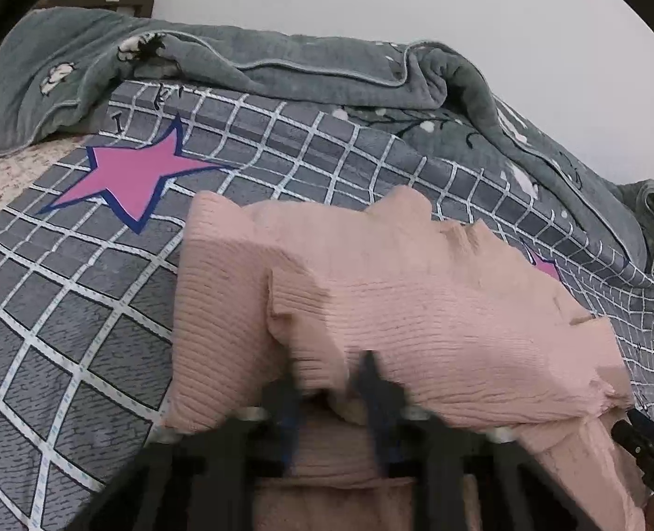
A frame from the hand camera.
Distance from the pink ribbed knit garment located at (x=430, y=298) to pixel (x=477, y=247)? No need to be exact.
14 cm

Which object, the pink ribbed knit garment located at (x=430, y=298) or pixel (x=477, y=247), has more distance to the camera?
Pixel (x=477, y=247)

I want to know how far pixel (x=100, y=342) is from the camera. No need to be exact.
10 cm

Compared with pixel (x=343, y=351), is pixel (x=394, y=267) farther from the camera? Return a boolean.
True

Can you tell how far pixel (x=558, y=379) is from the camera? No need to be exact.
13 cm

